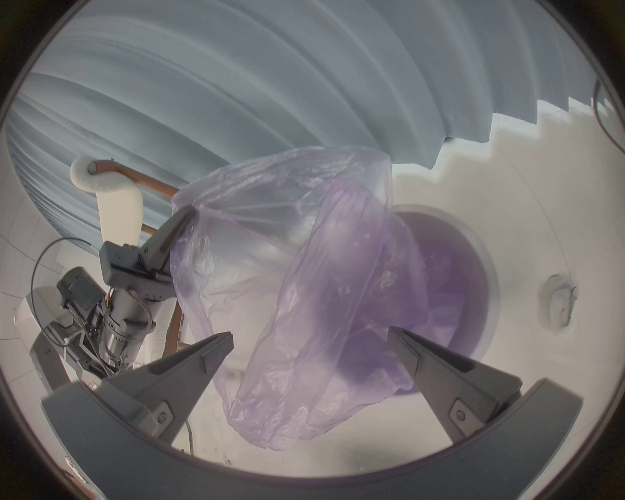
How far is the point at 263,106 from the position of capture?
0.33m

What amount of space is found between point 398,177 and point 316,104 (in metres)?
0.36

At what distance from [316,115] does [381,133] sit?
0.629ft

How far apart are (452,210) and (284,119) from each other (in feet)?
1.61

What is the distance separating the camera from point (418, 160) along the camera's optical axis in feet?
1.32

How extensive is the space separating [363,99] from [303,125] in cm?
15.5

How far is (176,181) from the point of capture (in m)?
0.45

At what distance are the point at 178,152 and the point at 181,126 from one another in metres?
0.11

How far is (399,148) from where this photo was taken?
402mm

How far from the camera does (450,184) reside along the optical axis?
38.2cm

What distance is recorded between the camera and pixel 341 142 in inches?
15.01

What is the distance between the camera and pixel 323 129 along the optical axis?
348mm

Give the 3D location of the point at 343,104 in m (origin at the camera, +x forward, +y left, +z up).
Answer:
(0.317, -0.073, 0.342)

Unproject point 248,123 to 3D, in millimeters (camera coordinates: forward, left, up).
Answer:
(363, 168, 334)

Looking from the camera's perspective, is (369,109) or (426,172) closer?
(369,109)

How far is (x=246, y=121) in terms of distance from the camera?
35.8cm

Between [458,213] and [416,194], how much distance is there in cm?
14.2

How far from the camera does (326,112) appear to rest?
319 millimetres

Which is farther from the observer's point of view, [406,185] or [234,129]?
[406,185]

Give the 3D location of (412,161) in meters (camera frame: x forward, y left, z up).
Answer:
(0.421, -0.298, 0.266)
